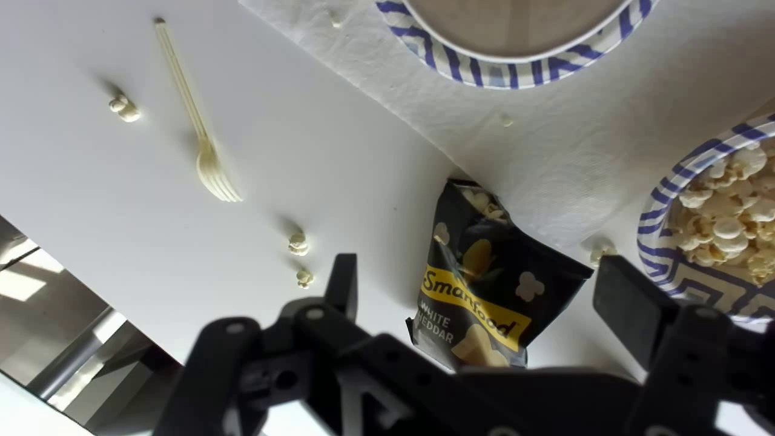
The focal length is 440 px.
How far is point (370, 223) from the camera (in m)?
0.370
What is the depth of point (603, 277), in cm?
15.5
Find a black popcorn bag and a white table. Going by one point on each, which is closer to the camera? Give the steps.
Black popcorn bag: pixel (485, 278), depth ~ 30.1 cm
White table: pixel (120, 200), depth ~ 44.3 cm
Depths: 30.1 < 44.3
Answer: black popcorn bag
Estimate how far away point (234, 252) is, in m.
0.441
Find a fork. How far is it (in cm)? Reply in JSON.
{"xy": [208, 160], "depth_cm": 36.4}
